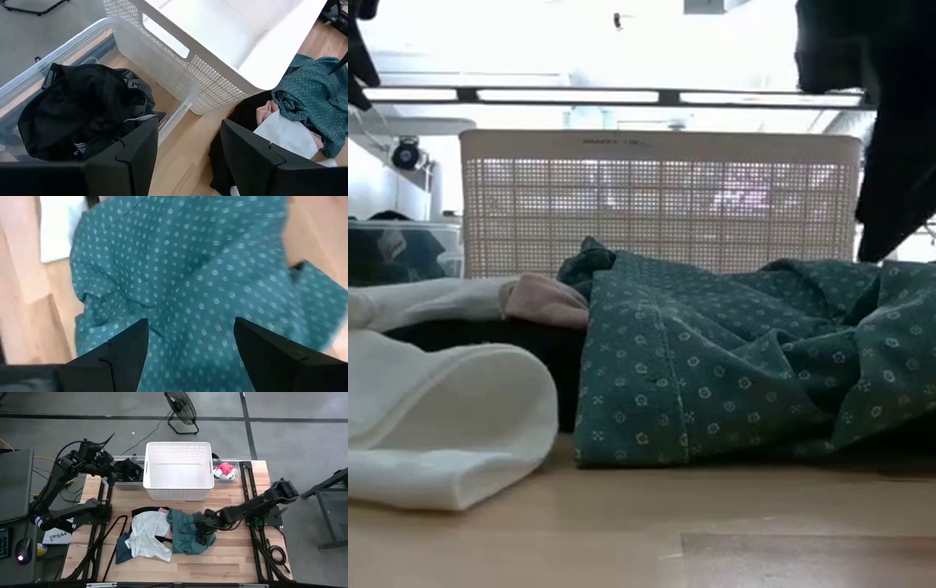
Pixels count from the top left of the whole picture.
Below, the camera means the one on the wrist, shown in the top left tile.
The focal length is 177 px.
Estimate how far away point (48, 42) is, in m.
1.278
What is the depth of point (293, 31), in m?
0.288
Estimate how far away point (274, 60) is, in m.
0.262
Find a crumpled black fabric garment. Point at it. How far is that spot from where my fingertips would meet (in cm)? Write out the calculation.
Where the fingertips would meet: pixel (191, 130), depth ≈ 11.0 cm
Crumpled black fabric garment: pixel (81, 117), depth ≈ 21.0 cm
Ahead = object depth - fingertip depth = 21.0 - 11.0 = 10.0 cm
Right of the fingertips ≈ -12.2 cm
Down from the fingertips ≈ 0.2 cm
Straight-line distance = √(ahead² + right² + down²) = √(10.0² + (-12.2)² + 0.2²) = 15.8 cm
